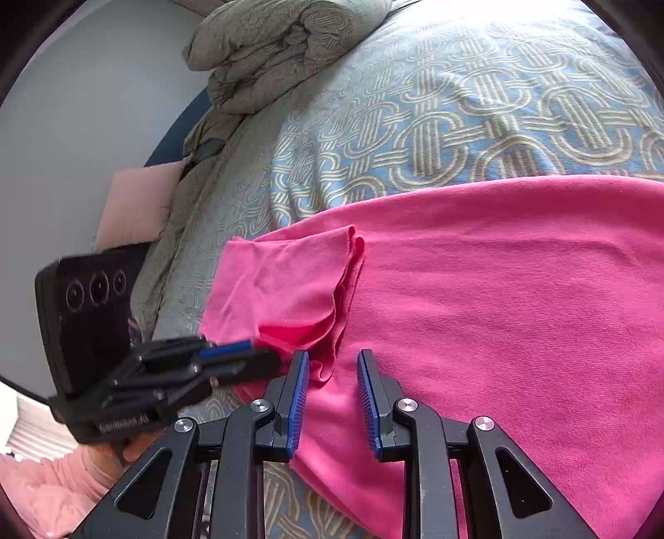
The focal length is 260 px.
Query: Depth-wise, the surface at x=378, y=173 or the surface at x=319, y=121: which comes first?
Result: the surface at x=378, y=173
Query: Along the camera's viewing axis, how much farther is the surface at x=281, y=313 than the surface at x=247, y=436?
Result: 11.8 centimeters
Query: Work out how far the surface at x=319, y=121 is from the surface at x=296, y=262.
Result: 27.2 centimeters
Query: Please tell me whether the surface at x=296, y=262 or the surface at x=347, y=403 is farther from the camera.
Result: the surface at x=296, y=262
